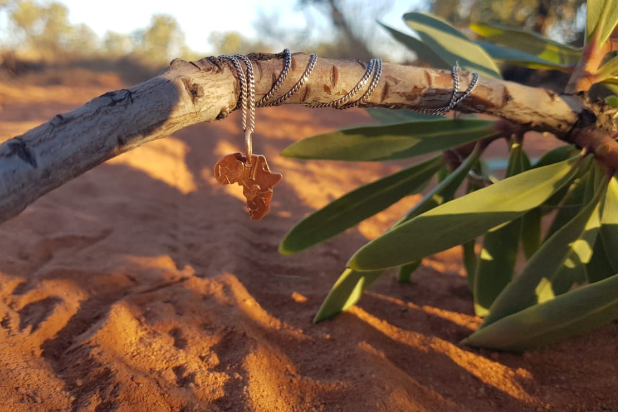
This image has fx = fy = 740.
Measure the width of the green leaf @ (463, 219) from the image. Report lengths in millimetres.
16 mm
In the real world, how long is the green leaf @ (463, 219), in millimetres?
93 mm
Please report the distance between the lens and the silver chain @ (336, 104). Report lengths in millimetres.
257 mm
